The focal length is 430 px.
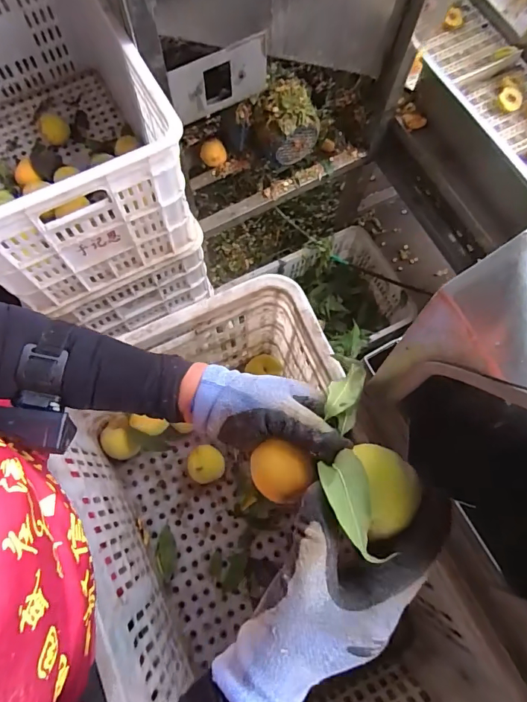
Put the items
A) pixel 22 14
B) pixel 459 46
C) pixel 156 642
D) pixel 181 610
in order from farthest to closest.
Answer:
1. pixel 459 46
2. pixel 22 14
3. pixel 181 610
4. pixel 156 642

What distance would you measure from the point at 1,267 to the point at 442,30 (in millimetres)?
1447

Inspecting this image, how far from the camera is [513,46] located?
4.191ft

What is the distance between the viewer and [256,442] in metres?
0.346

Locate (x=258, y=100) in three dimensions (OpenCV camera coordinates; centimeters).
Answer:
(-1.8, -62.1, 106.6)

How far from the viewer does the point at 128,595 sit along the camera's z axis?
1.600 ft

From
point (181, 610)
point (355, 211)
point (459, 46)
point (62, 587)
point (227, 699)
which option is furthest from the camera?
point (355, 211)

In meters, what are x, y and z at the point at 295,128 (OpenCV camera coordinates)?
(0.075, -0.560, 1.086)

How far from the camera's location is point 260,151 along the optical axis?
3.805 feet

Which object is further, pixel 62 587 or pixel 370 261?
pixel 370 261

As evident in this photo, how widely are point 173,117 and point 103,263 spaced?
0.286 metres

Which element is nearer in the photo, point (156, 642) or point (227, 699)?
point (227, 699)

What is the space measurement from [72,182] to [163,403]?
0.361m

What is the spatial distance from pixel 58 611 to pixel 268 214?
1585 mm

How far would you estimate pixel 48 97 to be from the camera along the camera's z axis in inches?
35.91

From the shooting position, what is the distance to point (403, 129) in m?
1.192

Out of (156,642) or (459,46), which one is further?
(459,46)

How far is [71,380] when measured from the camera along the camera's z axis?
13.86 inches

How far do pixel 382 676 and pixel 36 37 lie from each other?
125.2 centimetres

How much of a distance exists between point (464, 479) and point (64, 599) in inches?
12.79

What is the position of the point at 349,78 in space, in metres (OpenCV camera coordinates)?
(0.245, -0.791, 1.262)

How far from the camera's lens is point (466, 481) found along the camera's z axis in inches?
14.68

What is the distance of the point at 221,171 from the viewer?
122.1 cm
